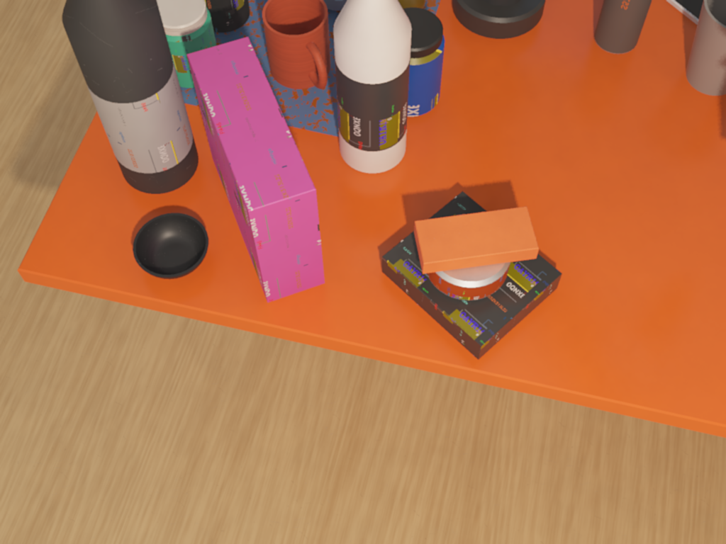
Distance, the box @ (x=259, y=168) to the mug @ (x=299, y=51)? Report lengths in centimeters. Tell me briefly.
Best guess: 26.5cm.
Distance, the bowl @ (x=171, y=246) to point (x=458, y=257)? Report lengths in centimeters. Tell me briefly.
Best guess: 31.7cm.
Distance, point (x=479, y=427) to point (x=222, y=174)? Report lengths in centimeters. Tell me briefly.
Best guess: 76.5cm.
Distance, point (x=486, y=520) to point (x=280, y=24)? Report lengths in centimeters. Tell me briefly.
Best guess: 84.5cm.
Distance, point (x=227, y=211) to point (x=308, y=297)? Report lengths in centimeters. Tell me briefly.
Best guess: 14.2cm.
